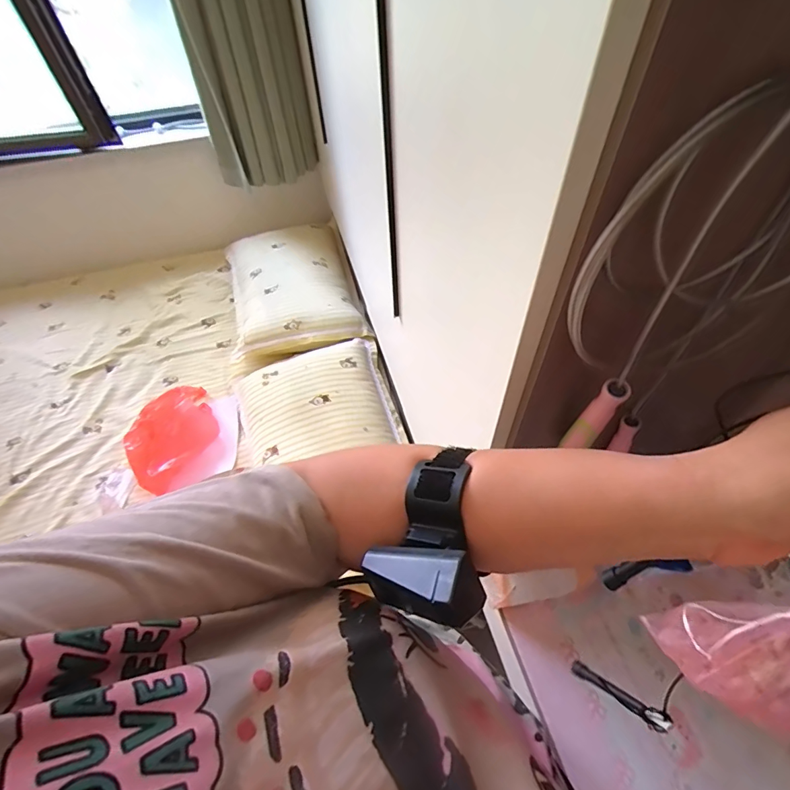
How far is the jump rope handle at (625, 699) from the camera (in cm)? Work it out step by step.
Edge pixels: (571, 665), (681, 680)
Physical span ~ 12.5 cm
Apparent span = sqrt((681 - 571)**2 + (680 - 665)**2) = 111 px
Focal length ~ 430 px
Depth = focal length * physical span / apparent span = 430 * 12.5 / 111 = 48.4 cm
